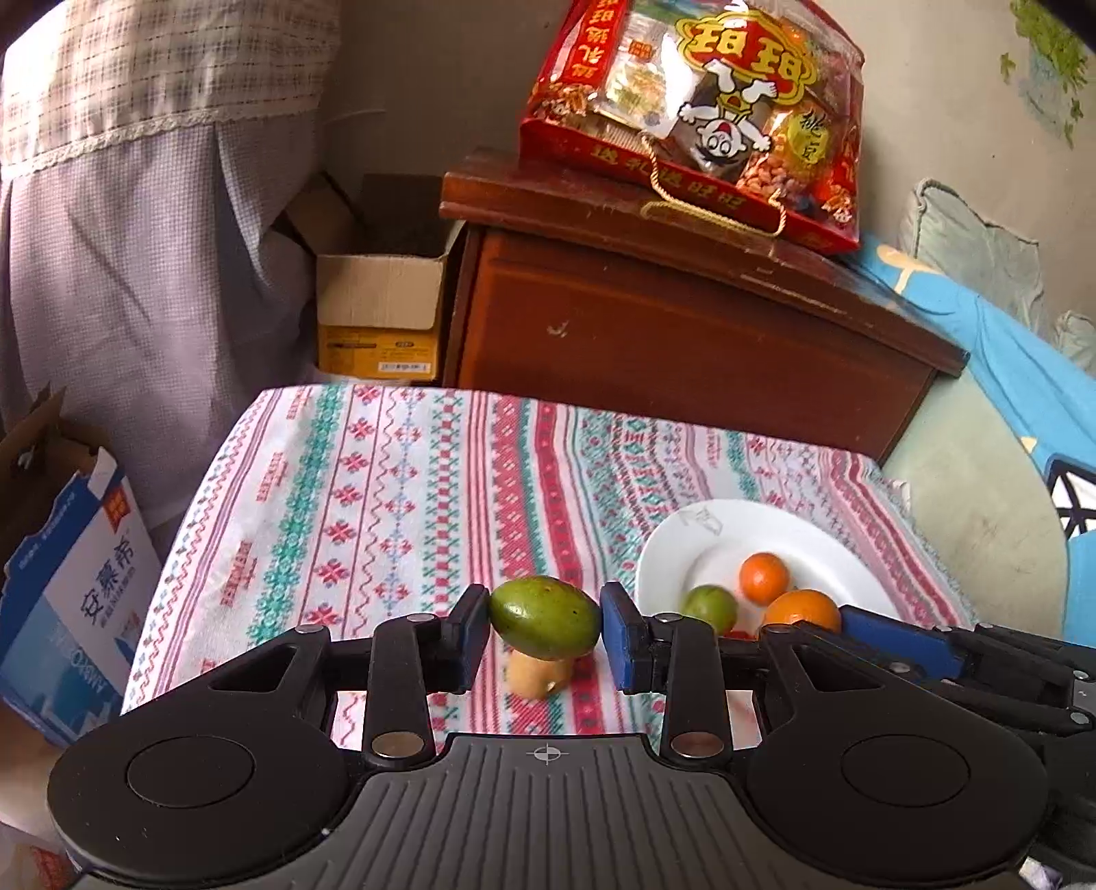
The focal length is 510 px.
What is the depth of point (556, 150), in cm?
47.3
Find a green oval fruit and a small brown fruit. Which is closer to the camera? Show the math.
Green oval fruit: at (546, 618), depth ~ 13.5 cm
Small brown fruit: at (538, 675), depth ~ 20.9 cm
Depths: 13.5 < 20.9
Closer: green oval fruit
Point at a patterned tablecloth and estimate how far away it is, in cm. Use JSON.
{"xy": [384, 493], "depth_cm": 29.6}
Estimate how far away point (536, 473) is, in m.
0.340
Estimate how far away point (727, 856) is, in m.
0.040
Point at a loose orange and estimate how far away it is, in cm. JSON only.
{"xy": [764, 577], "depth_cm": 27.9}
